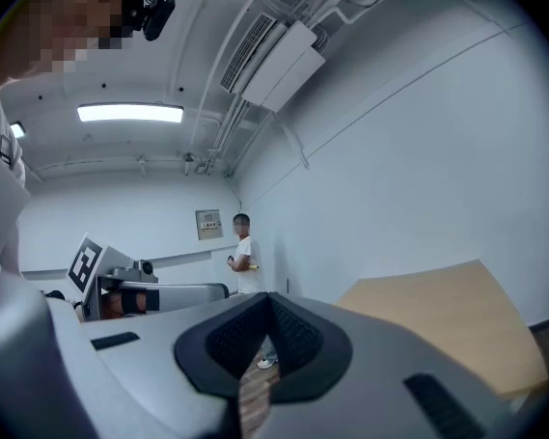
Query: What's the camera depth reading for the surface at (x=224, y=123) (feet)?
Result: 5.8 feet.
Query: Can you tell me whether the surface at (x=243, y=92) or the surface at (x=224, y=209) is closer to the camera?
Result: The surface at (x=243, y=92).
Query: what depth is the surface at (x=195, y=190) at
Answer in feet.
Result: 7.9 feet.
Query: If I'm looking through this camera, how far away is the surface at (x=143, y=290) (feet)?
Result: 0.3 feet.
Query: Give the depth of the surface at (x=144, y=272) relative to the camera. Answer in feet.
Result: 0.5 feet.
Query: The surface at (x=192, y=245) — depth (feet)?
Result: 7.2 feet.
